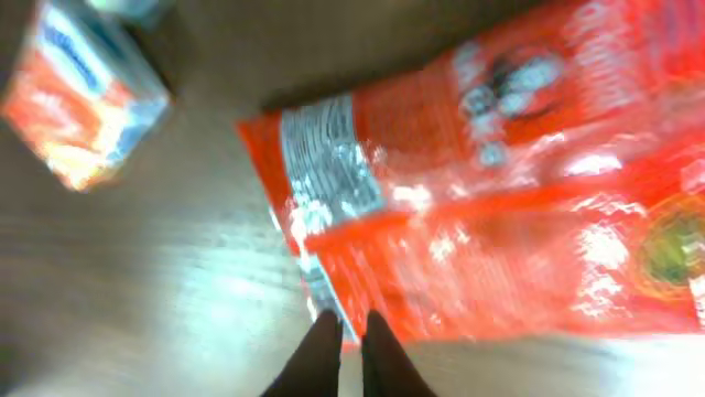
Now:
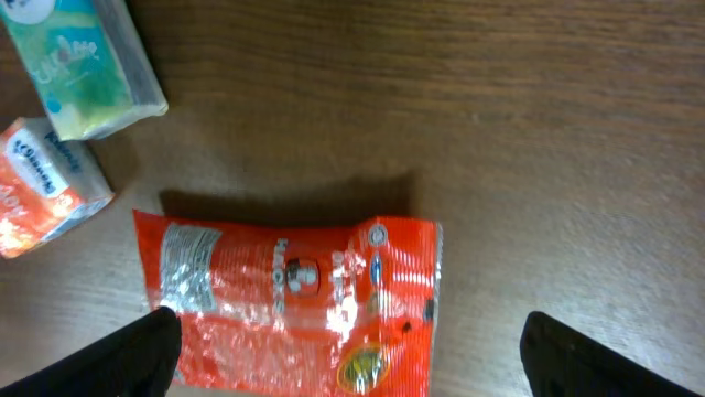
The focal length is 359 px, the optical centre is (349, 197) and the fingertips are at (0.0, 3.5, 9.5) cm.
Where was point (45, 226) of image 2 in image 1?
[102, 141]
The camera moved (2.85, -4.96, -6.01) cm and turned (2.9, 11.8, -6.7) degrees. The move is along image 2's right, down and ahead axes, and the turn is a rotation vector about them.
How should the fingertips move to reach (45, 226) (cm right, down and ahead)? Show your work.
Match in image 1: (102, 141)
Lens distortion: small
With the camera's turn undone = (102, 141) rotated by (-2.9, -11.8, 6.7) degrees = (-14, 113)
Shift in y = 113 − 226 = -113 px
Pixels from centre = 113 − 197 = -84 px
Depth = (focal length × move down − pixels from centre × move ahead) ÷ shift = (359 × (-4.96) − (-84) × (-6.01)) ÷ (-113) = (-1780.64 − 504.84) ÷ (-113) = -2285.48 ÷ (-113) = 20.2 cm
Right of the camera ≈ -17.3 cm
Down from the camera ≈ 1.7 cm
From the fingertips = (right, down, depth) − fingertips = (-17.3, 1.7, 20.2) − (0.0, 3.5, 9.5) = (-17.3, -1.8, 10.7) cm
Between the fingers? no
